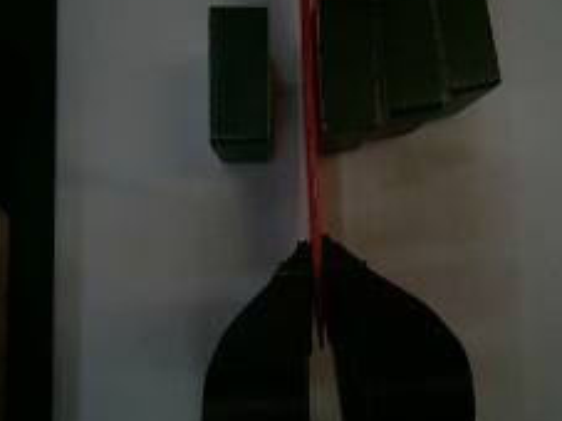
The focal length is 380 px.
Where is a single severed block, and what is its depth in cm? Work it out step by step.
Pixel: (241, 80)
Edges: (211, 85), (268, 85)
Size in pixels = 268 - 211 = 57 px
Physical size ~ 1.8 cm
Depth = focal length * physical size / size in pixels = 380 * 1.8 / 57 = 12.0 cm
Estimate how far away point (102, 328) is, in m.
0.147
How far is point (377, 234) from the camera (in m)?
0.157
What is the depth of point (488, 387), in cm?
15.9
